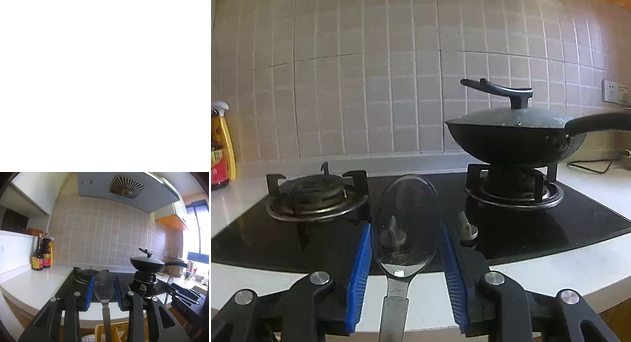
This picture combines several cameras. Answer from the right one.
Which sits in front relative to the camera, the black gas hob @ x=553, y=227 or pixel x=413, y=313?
Looking at the black gas hob @ x=553, y=227 and pixel x=413, y=313, what sits nearer the lens is pixel x=413, y=313.
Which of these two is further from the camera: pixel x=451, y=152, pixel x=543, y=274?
Seen from the camera, of pixel x=451, y=152 and pixel x=543, y=274 the further one is pixel x=451, y=152.
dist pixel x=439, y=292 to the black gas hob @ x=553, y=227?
The 3D distance between pixel x=439, y=292 and the black gas hob @ x=553, y=227 comes to 0.228 m.
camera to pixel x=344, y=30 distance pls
Looking through the camera, pixel x=344, y=30 is about 0.659 m away.
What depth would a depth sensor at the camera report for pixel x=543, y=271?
Pixel x=543, y=271 is at a depth of 0.265 m.
